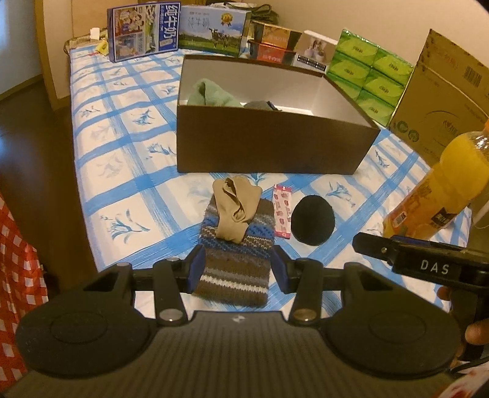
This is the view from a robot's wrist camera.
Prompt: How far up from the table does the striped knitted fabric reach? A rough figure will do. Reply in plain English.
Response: It's 2cm tall.

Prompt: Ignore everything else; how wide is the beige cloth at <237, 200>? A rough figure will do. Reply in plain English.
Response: Somewhere near 5cm.

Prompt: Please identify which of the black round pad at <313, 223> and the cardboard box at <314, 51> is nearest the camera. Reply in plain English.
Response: The black round pad is nearer.

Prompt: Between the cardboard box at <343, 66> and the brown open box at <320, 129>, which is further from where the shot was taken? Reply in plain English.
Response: The cardboard box is the farther one.

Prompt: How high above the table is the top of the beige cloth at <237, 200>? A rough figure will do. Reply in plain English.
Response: Its top is 4cm up.

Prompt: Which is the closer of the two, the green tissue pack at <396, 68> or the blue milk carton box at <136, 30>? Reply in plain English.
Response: That would be the green tissue pack.

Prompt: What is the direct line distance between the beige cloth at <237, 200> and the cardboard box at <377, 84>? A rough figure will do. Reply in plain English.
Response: About 65cm.

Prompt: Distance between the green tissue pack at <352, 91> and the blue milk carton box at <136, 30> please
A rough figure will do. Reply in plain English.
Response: roughly 79cm

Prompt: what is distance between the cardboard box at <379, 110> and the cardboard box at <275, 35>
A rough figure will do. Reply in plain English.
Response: Roughly 47cm in a straight line.

